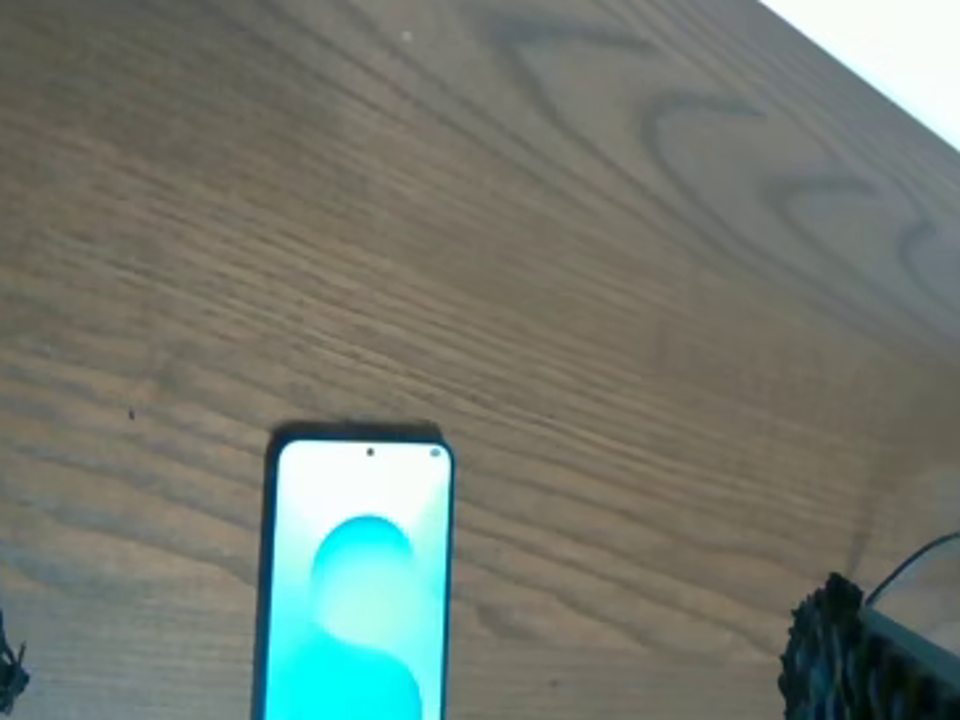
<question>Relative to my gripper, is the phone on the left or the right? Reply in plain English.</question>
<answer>Going by the photo, left.</answer>
